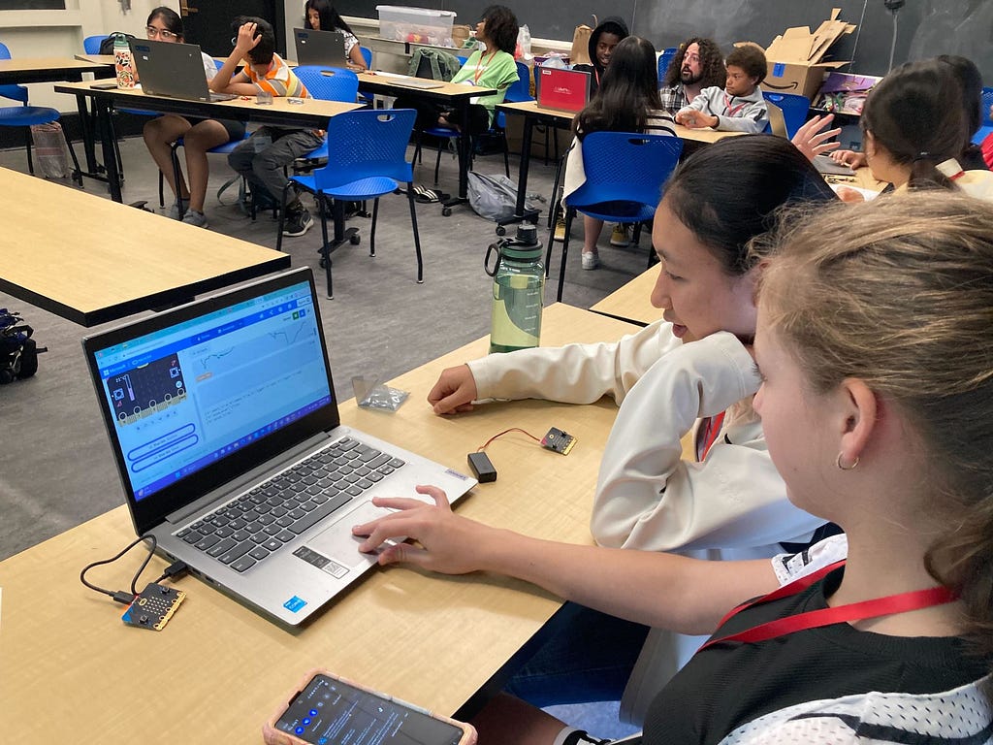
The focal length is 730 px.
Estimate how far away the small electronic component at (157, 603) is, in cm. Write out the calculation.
Edges: (169, 586), (138, 628)
Actual size ≈ 5.6 cm
Apparent size = √((169 − 138)² + (628 − 586)²) = 52 px
Distance = focal length × actual size ÷ apparent size = 730 × 5.6 ÷ 52 = 78.6 cm
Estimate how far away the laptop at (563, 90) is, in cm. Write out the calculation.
Edges: (537, 90), (589, 90)
Actual size ≈ 32.2 cm
Apparent size = 589 − 537 = 52 px
Distance = focal length × actual size ÷ apparent size = 730 × 32.2 ÷ 52 = 452.0 cm
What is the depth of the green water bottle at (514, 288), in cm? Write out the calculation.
Edges: (520, 224), (527, 348)
Actual size ≈ 26.1 cm
Apparent size = √((527 − 520)² + (348 − 224)²) = 124 px
Distance = focal length × actual size ÷ apparent size = 730 × 26.1 ÷ 124 = 153.7 cm
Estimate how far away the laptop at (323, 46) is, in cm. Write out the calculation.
Edges: (295, 47), (345, 50)
Actual size ≈ 36.5 cm
Apparent size = √((345 − 295)² + (50 − 47)²) = 50 px
Distance = focal length × actual size ÷ apparent size = 730 × 36.5 ÷ 50 = 532.9 cm
